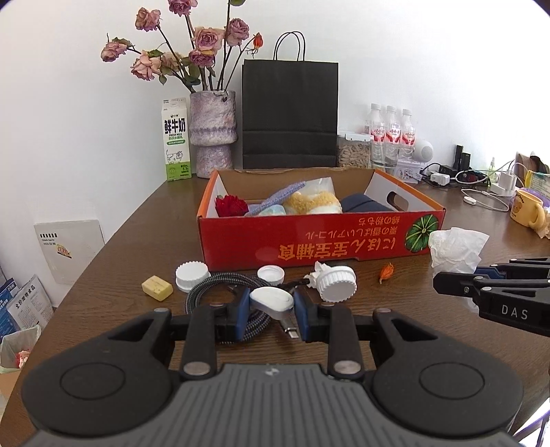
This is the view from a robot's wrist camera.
What gripper opening do I need for the large white ribbed cap at pixel (336,285)? In cm, please. Answer in a sentence.
The real width of the large white ribbed cap at pixel (336,285) is roughly 4.0 centimetres.

Guess how far the black paper bag at pixel (289,114) is from the lens. In cm, please. Answer in a sentence.
The distance between the lens and the black paper bag at pixel (289,114) is 62.9 centimetres.

Which of the two, the orange scrap at pixel (387,271) or the milk carton at pixel (177,138), is further from the camera? Answer in a sentence.
Out of the orange scrap at pixel (387,271) and the milk carton at pixel (177,138), the one further from the camera is the milk carton.

Give me the depth of the yellow eraser at pixel (157,287). In cm, please. Answer in a sentence.
From where the picture was taken, the yellow eraser at pixel (157,287) is about 25.5 centimetres away.

I'd like the distance from the camera to the red cardboard box at pixel (319,241). In cm, please. Answer in a sentence.
The camera depth at the red cardboard box at pixel (319,241) is 29.6 centimetres.

What is the distance between the camera and the large white ribbed cap at pixel (336,285)? In cm, please. Answer in a sentence.
From where the picture was taken, the large white ribbed cap at pixel (336,285) is about 23.8 centimetres away.

Distance of the small white oval case at pixel (273,299) relative to the red cardboard box at pixel (319,241)? In cm, please. Answer in a sentence.
The distance separating the red cardboard box at pixel (319,241) and the small white oval case at pixel (273,299) is roughly 16.6 centimetres.

